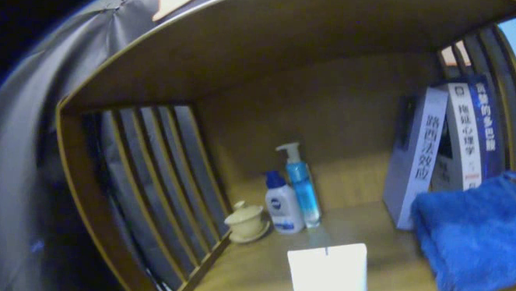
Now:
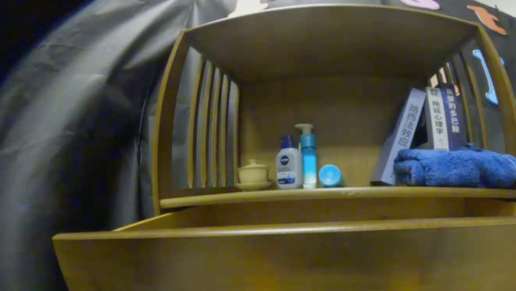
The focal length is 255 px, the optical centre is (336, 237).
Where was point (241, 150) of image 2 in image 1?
[223, 185]
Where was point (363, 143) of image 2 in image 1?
[368, 150]
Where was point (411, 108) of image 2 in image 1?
[429, 120]
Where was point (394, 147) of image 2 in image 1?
[410, 181]
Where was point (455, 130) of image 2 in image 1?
[490, 147]
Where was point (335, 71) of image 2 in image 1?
[308, 60]
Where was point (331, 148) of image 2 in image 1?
[328, 165]
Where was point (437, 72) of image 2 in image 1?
[453, 45]
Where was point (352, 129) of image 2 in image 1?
[351, 135]
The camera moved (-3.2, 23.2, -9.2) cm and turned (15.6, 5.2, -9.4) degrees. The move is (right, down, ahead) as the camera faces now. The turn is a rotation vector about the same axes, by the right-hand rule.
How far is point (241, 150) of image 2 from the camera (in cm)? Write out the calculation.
Same point in image 1: (223, 185)
Lens distortion: too large to triangulate
Depth: about 62.8 cm
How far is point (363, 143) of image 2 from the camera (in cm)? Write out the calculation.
Same point in image 1: (368, 150)
Lens distortion: too large to triangulate
Depth: about 62.9 cm
